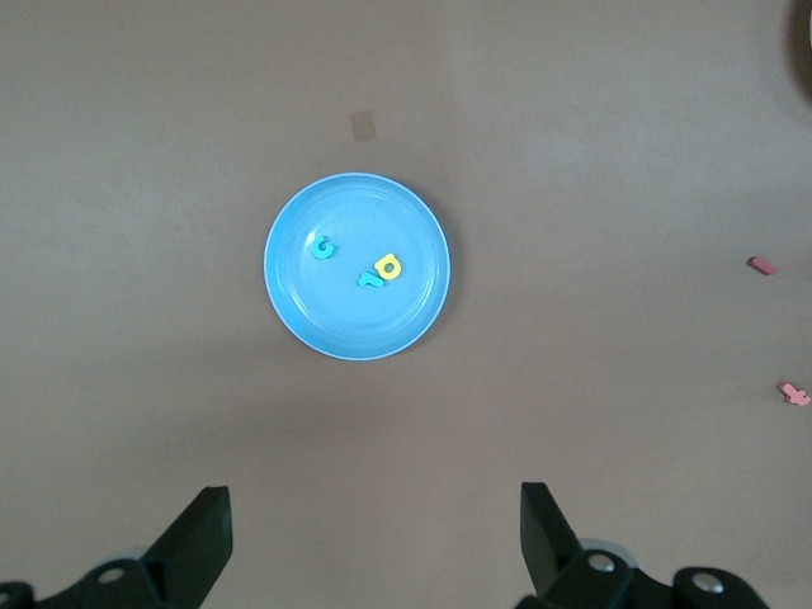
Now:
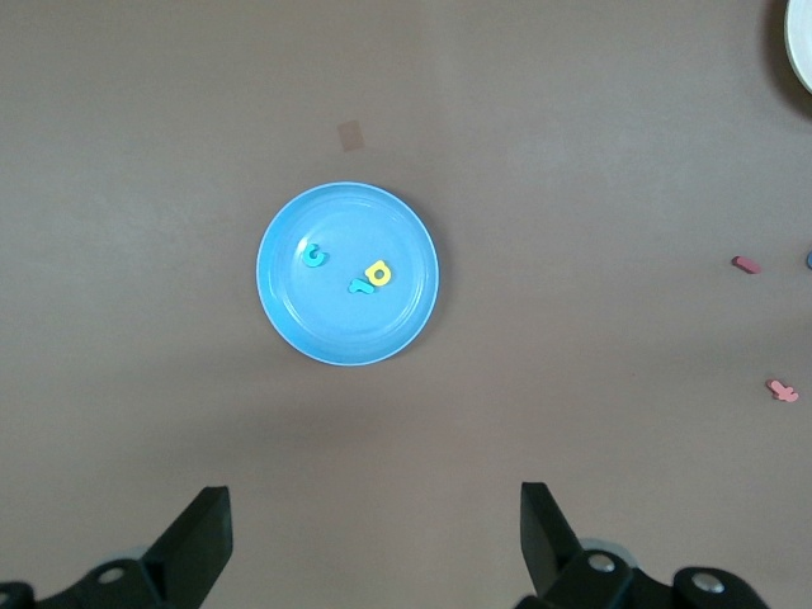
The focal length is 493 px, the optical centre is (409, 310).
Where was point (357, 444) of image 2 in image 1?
[362, 440]
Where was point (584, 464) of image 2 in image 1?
[591, 464]
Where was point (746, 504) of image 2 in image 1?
[754, 507]
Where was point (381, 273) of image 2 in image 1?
[391, 266]
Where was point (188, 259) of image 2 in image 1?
[194, 248]
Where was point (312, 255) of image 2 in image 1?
[321, 247]
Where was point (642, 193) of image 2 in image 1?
[659, 190]
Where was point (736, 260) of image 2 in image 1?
[752, 261]
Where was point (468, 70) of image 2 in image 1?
[485, 61]
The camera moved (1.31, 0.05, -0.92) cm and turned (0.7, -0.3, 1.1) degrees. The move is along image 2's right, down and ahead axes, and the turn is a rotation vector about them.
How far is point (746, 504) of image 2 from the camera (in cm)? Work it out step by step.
In image 1: (754, 507)
Lens distortion: small
Corrected for the turn = (754, 507) rotated by (-0.7, 0.3, -1.1) degrees = (763, 508)
Parallax in x = 763 - 746 = 17 px
Pixels from centre = 763 - 409 = 354 px
Depth = (focal length * move right - pixels from centre * move ahead) / parallax = (493 * 1.31 - 354 * (-0.92)) / 17 = (645.83 - (-325.68)) / 17 = 971.51 / 17 = 57.1 cm
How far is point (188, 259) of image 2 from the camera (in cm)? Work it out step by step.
In image 1: (194, 248)
Lens distortion: small
Corrected for the turn = (194, 248) rotated by (-0.7, 0.3, -1.1) degrees = (196, 258)
Parallax in x = 196 - 188 = 8 px, too small to triangulate
Depth ≈ 55.8 cm
